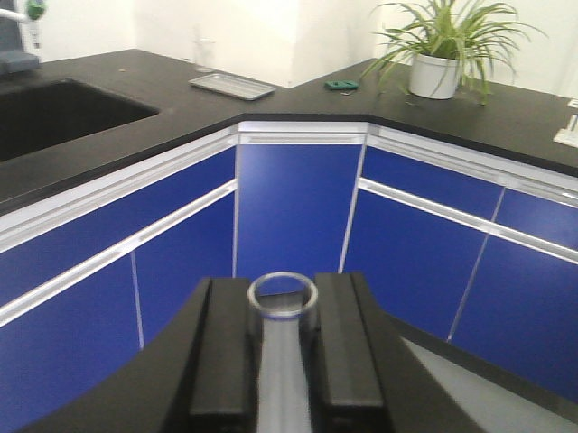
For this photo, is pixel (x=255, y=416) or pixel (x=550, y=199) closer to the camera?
Pixel (x=255, y=416).
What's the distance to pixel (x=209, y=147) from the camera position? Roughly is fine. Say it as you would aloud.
Four feet.
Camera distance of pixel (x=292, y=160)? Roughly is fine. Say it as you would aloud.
Four feet.
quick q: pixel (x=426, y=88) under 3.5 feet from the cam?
No.
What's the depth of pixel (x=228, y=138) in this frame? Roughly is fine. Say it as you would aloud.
Four feet.
